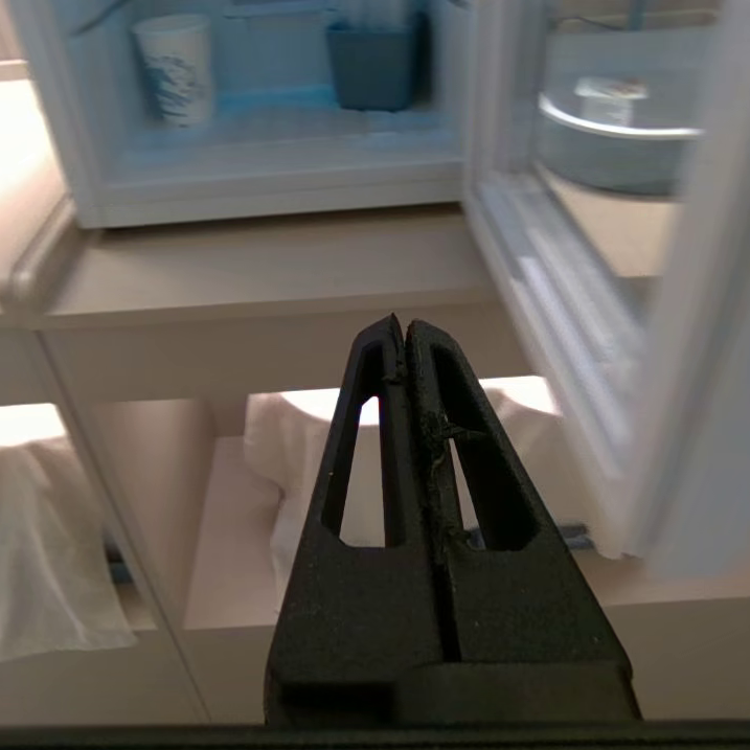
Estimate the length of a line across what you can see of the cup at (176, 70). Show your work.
Physical size ≈ 6.2 cm
Opposite edges: (146, 72), (211, 68)
Apparent size = √((211 − 146)² + (72 − 68)²) = 65 px
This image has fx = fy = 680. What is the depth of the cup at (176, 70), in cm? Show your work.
Depth = focal length × physical size / apparent size = 680 × 6.2 / 65 = 64.9 cm
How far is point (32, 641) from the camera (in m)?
0.866
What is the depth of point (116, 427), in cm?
68.2
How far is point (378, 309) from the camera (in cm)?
53.5
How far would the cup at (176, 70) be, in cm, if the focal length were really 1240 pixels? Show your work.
Depth = focal length × physical size / apparent size = 1240 × 6.2 / 65 = 118.3 cm
